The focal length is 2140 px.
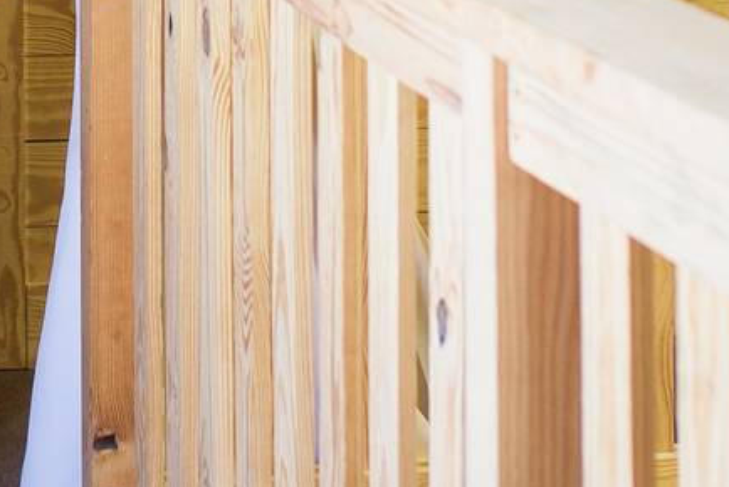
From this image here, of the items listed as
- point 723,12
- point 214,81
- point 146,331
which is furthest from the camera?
point 723,12

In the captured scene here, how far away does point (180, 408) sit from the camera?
1.83 meters

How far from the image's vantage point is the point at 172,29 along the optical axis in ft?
5.81

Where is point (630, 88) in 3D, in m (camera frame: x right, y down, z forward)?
(0.10, -0.06, 0.77)

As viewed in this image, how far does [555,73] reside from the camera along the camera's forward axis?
2.82 ft

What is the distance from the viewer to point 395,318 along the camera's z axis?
1.19m

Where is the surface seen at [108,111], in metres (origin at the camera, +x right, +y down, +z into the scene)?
(-0.25, -0.13, 2.06)

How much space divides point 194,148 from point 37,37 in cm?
140

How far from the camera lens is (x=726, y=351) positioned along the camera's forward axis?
77 centimetres

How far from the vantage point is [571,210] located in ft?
3.29

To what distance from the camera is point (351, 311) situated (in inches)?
51.2

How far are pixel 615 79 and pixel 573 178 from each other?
93 mm

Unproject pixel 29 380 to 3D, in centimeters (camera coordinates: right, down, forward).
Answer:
(-50, 20, 316)

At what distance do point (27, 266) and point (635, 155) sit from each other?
2446mm

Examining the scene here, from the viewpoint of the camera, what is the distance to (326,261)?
1326 mm

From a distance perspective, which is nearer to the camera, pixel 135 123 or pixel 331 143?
pixel 331 143

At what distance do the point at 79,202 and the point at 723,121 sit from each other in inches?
61.2

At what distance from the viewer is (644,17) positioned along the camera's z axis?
0.85m

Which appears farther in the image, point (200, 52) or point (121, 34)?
point (121, 34)

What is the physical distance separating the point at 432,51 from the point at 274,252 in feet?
1.36

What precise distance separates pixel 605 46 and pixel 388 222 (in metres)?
0.39

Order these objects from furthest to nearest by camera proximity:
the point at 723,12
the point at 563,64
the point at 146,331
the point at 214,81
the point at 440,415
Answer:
the point at 723,12 → the point at 146,331 → the point at 214,81 → the point at 440,415 → the point at 563,64

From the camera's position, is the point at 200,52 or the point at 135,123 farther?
the point at 135,123
